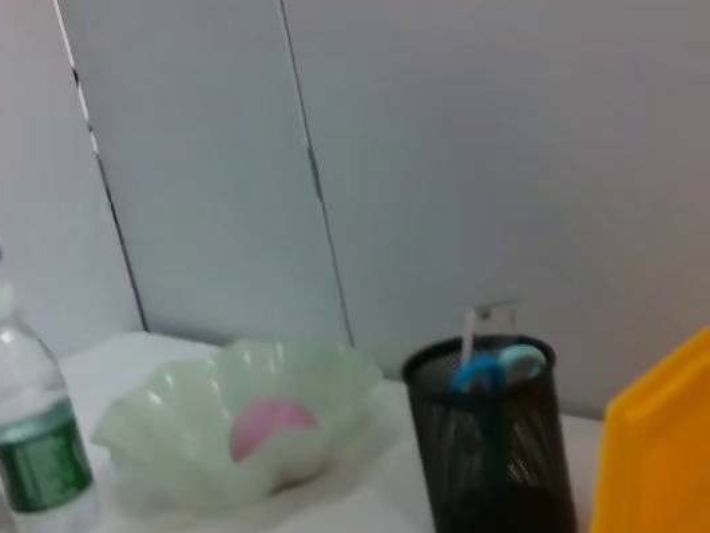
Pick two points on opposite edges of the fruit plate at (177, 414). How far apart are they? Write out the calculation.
Real size: about 19.6 cm
Opposite edges: (114, 464), (382, 380)
Apparent size = sqrt((382 - 114)^2 + (464 - 380)^2) = 281 px
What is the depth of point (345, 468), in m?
0.58
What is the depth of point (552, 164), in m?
0.53
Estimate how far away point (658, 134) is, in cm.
47.5
